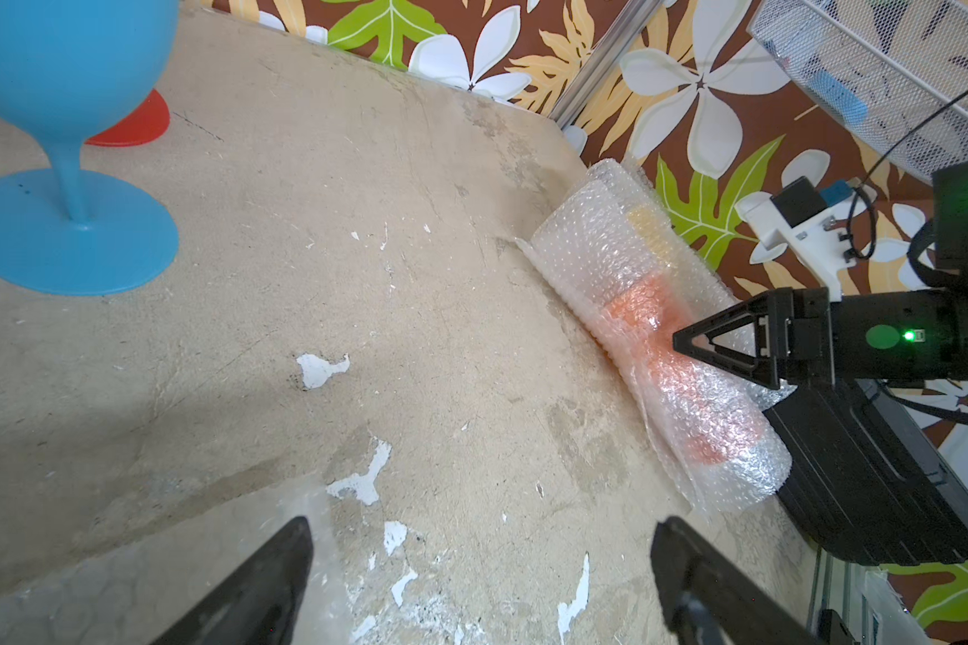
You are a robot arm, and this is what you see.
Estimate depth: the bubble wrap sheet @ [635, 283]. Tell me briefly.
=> 34.9cm or so.
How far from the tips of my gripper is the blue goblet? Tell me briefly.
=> Approximately 17.6cm.
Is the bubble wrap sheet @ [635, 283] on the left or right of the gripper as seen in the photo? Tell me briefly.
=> Right!
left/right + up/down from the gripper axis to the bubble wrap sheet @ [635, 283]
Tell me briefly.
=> It's 13.9cm right and 3.4cm down.
